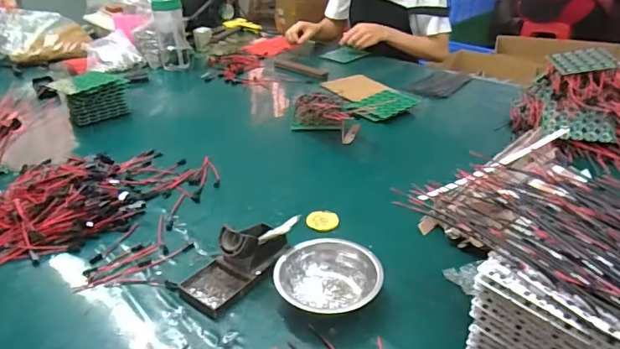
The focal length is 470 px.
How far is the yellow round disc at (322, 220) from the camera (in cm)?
71.5
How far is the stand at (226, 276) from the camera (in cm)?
60.4
